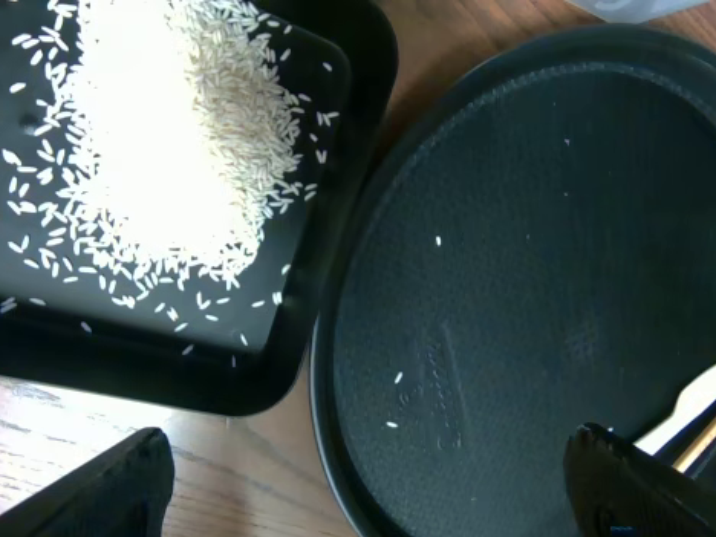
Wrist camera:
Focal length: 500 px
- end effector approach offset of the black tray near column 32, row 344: 11 cm.
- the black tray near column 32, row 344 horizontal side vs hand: Left.
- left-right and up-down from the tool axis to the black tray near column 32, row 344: Left by 15 cm; down by 5 cm.
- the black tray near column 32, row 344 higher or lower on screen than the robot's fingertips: Higher.
